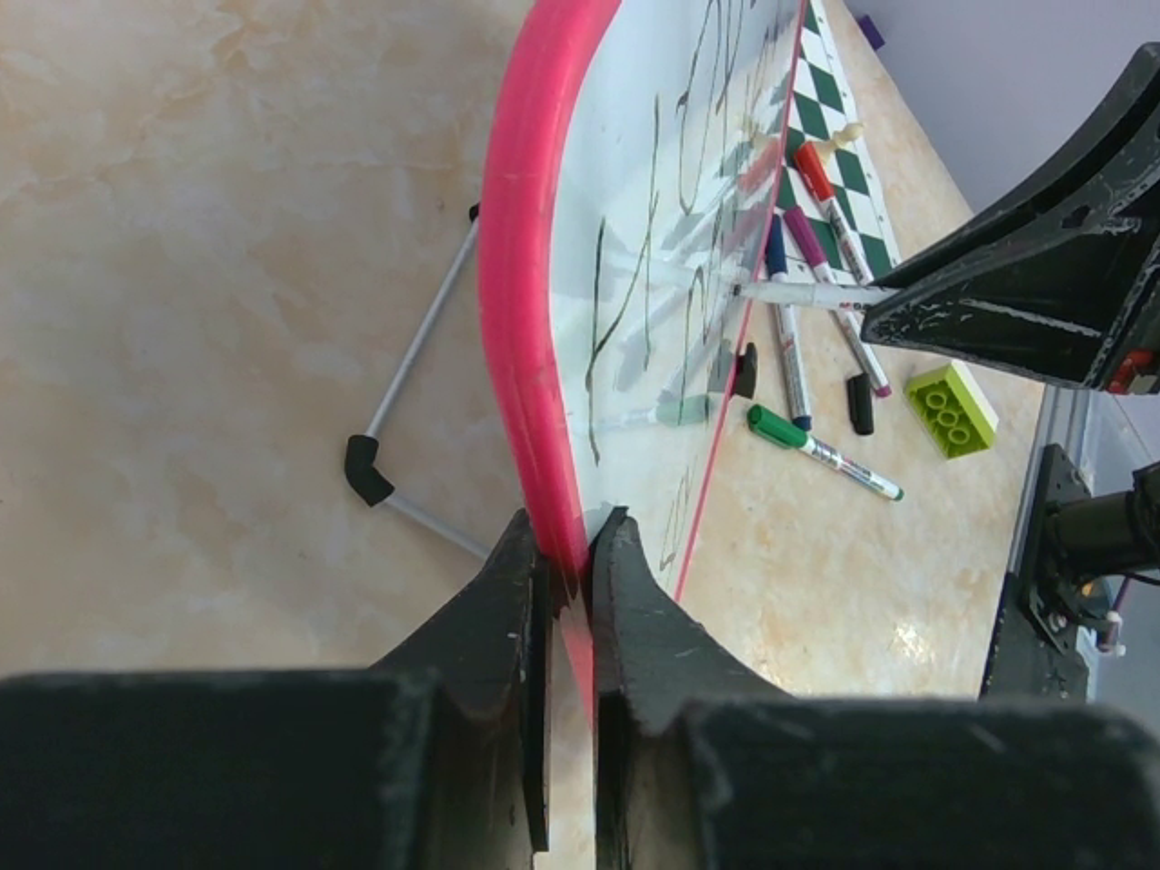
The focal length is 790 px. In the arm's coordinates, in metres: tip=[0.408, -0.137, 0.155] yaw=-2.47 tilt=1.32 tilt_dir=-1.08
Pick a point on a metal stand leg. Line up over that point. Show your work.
Metal stand leg: pixel (370, 484)
Where the gripper would land: (322, 629)
Gap right in the image ≈ 0.010 m
Gap up in the image ≈ 0.051 m
Image right, in the arm's axes = (cos(yaw), sin(yaw)) = (cos(-2.47), sin(-2.47)) = (-0.783, -0.622)
Image up, in the arm's axes = (-sin(yaw), cos(yaw)) = (0.622, -0.783)
Move = gap right × image right + gap up × image up = 0.010 × (-0.783, -0.622) + 0.051 × (0.622, -0.783) = (0.024, -0.046) m
Target = tip + move = (0.408, -0.137) + (0.024, -0.046) = (0.432, -0.183) m
Length of the move = √(0.024² + (-0.046)²) = 0.052 m
Lined up before moving (within 0.02 m)? 0.052 ≥ 0.02, so no
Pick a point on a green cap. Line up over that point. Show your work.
Green cap: pixel (771, 426)
Where the gripper would land: (322, 629)
Gap right in the image ≈ 0.237 m
Gap up in the image ≈ 0.131 m
Image right, in the arm's axes = (cos(yaw), sin(yaw)) = (cos(-2.47), sin(-2.47)) = (-0.783, -0.622)
Image up, in the arm's axes = (-sin(yaw), cos(yaw)) = (0.622, -0.783)
Move = gap right × image right + gap up × image up = 0.237 × (-0.783, -0.622) + 0.131 × (0.622, -0.783) = (-0.104, -0.250) m
Target = tip + move = (0.408, -0.137) + (-0.104, -0.250) = (0.304, -0.387) m
Length of the move = √((-0.104)² + (-0.250)²) = 0.271 m
Lined up before moving (within 0.02 m)? 0.271 ≥ 0.02, so no
